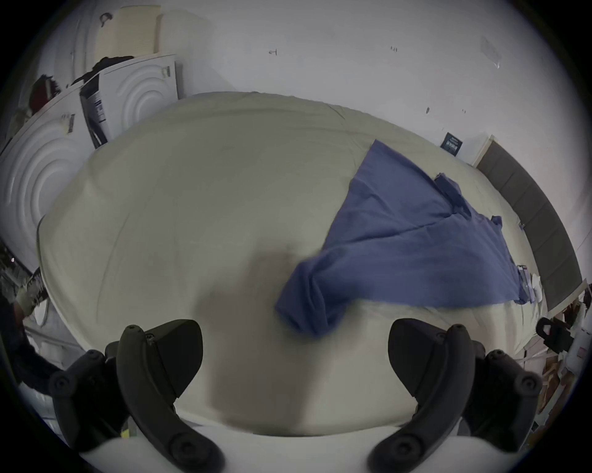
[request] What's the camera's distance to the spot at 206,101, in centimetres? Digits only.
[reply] 51.0
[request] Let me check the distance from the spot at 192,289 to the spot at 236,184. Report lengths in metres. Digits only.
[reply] 0.140
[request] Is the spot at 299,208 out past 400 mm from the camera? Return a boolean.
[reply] False
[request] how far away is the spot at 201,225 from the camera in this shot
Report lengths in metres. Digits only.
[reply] 0.170
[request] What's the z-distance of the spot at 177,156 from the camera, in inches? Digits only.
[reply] 9.5
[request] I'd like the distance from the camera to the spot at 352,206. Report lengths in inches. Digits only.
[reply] 8.6
